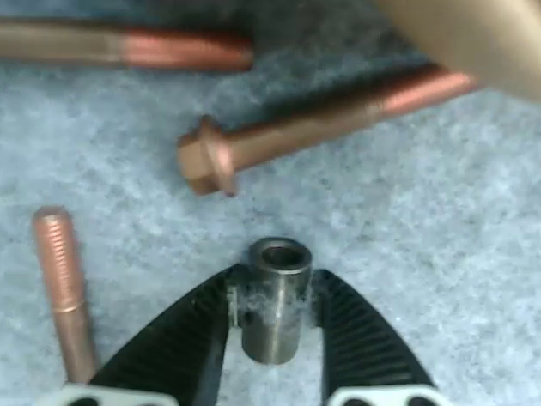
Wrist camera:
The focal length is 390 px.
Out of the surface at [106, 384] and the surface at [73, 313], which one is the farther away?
surface at [73, 313]
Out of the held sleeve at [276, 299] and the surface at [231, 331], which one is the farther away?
surface at [231, 331]
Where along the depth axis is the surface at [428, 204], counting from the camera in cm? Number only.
10.5
